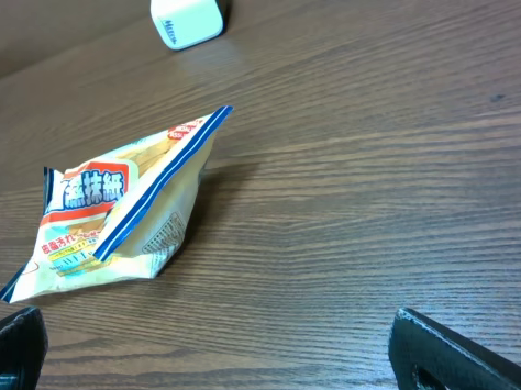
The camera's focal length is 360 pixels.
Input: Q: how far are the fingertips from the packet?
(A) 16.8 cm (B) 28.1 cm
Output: A
